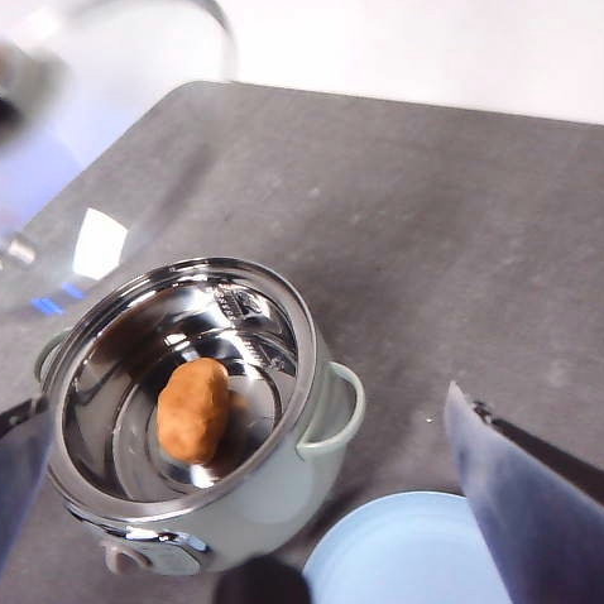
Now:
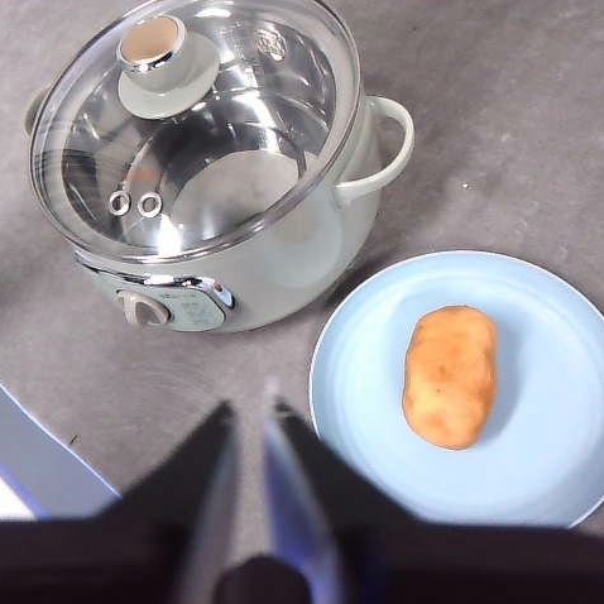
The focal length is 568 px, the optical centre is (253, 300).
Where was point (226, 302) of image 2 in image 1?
[201, 549]
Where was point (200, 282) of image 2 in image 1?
[176, 536]
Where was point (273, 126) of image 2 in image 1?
[252, 362]
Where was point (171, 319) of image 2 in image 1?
[150, 565]
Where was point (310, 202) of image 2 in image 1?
[276, 462]
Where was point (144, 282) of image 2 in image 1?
[125, 536]
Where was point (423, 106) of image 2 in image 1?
[389, 341]
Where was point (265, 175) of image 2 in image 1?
[245, 409]
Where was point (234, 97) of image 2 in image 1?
[215, 337]
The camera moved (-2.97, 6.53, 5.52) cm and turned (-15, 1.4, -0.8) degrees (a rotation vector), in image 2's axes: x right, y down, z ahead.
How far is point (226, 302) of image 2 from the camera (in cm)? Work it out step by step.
In image 1: (201, 549)
Lens distortion: small
Corrected for the turn = (201, 549) rotated by (15, -1.4, 0.8) degrees = (189, 386)
Disparity in y = 386 - 302 = 84 px
Pixels from centre = 386 - 300 = 86 px
Depth = (focal length × move down - pixels from centre × move ahead) / disparity = (568 × 6.53 - 86 × 5.52) / 84 = (3709.04 - 474.72) / 84 = 3234.32 / 84 = 38.5 cm
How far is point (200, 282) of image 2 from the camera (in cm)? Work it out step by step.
In image 1: (176, 536)
Lens distortion: small
Corrected for the turn = (176, 536) rotated by (15, -1.4, 0.8) degrees = (165, 375)
Disparity in y = 375 - 282 = 93 px
Pixels from centre = 375 - 300 = 75 px
Depth = (focal length × move down - pixels from centre × move ahead) / disparity = (568 × 6.53 - 75 × 5.52) / 93 = (3709.04 - 414) / 93 = 3295.04 / 93 = 35.4 cm
